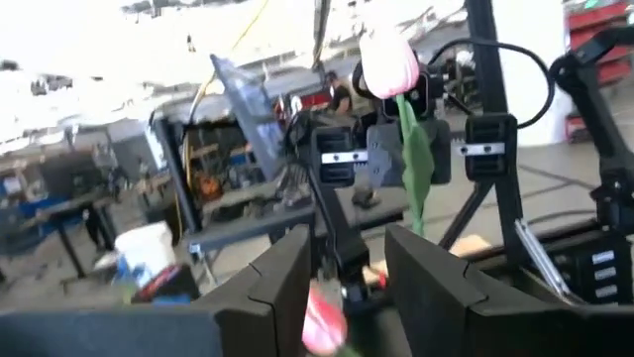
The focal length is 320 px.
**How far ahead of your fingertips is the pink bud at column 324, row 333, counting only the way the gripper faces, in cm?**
6.8 centimetres.

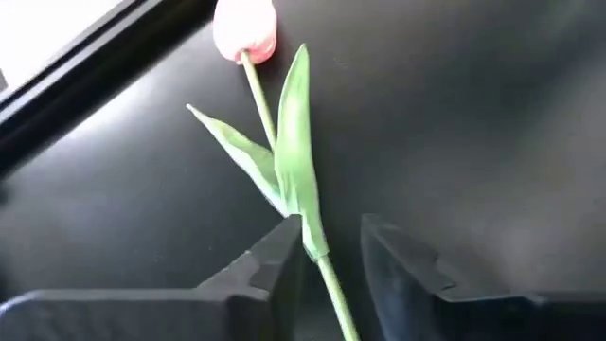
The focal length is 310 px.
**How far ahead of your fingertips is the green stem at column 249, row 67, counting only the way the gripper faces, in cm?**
8.1 centimetres.

